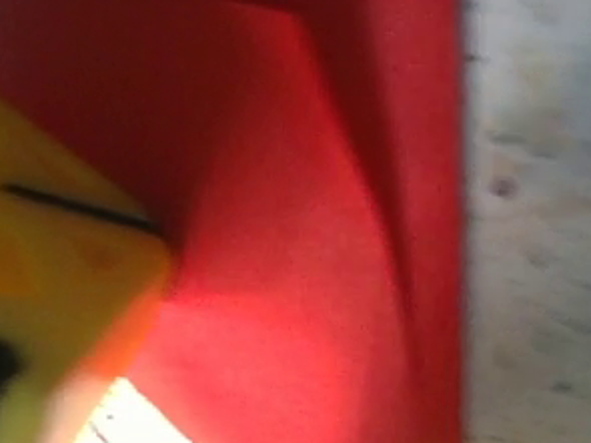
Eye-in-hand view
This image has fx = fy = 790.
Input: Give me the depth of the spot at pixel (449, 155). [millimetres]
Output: 73 millimetres
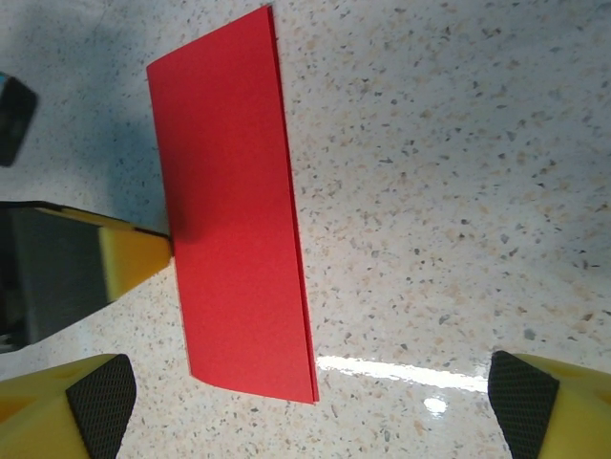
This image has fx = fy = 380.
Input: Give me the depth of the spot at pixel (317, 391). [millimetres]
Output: 183 millimetres
